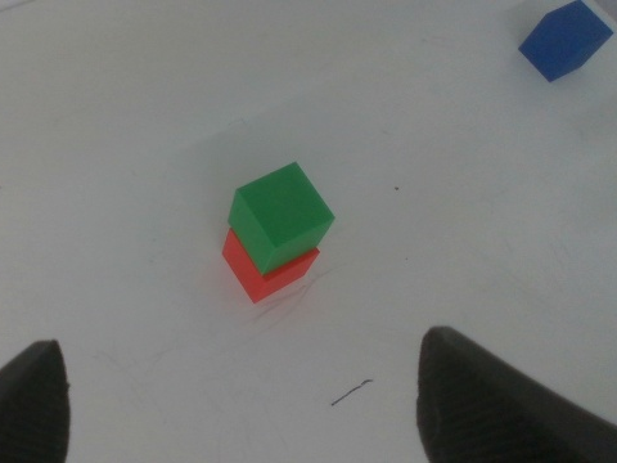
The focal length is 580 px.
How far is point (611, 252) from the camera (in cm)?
51.7
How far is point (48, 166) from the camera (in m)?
0.51
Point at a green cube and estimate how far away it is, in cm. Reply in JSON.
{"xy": [282, 217], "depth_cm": 37.9}
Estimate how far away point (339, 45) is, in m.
0.62
